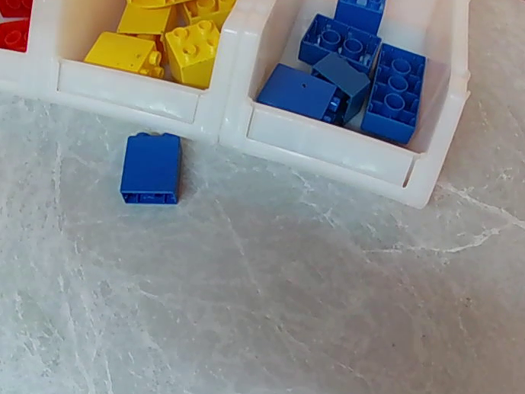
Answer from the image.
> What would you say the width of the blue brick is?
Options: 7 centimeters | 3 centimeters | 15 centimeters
3 centimeters
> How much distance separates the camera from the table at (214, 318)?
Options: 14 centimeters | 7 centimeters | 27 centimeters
27 centimeters
